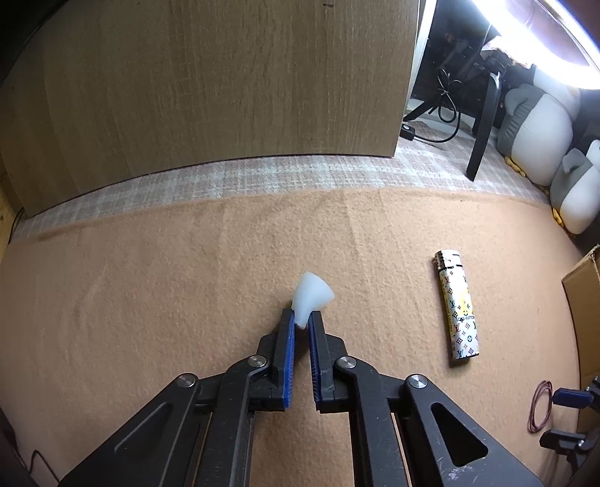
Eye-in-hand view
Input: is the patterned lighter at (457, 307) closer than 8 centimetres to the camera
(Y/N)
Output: N
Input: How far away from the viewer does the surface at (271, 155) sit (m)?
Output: 0.207 metres
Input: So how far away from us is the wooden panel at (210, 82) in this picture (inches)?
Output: 5.5 inches
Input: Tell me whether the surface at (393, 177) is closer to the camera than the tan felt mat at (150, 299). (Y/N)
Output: N
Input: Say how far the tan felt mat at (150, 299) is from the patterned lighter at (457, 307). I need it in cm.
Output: 20.7 centimetres
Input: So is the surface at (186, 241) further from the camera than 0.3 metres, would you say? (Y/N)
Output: N
